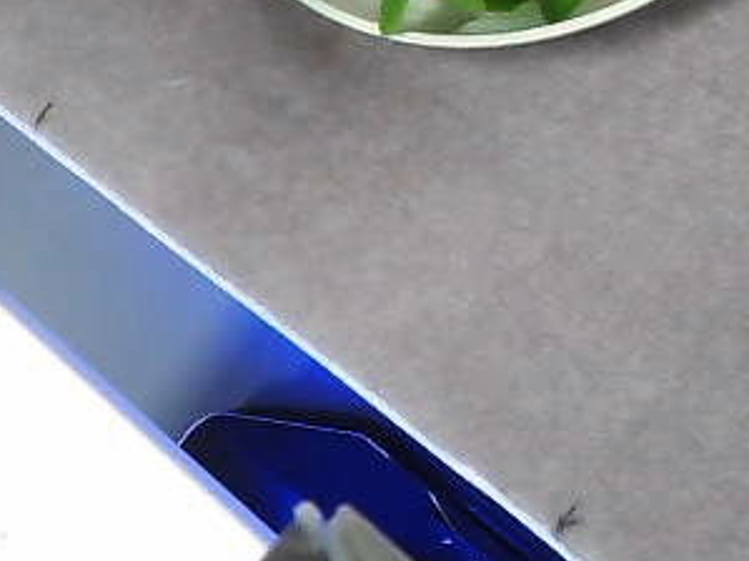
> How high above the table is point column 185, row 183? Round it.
0 centimetres.
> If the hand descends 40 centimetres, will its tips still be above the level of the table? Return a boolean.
False.
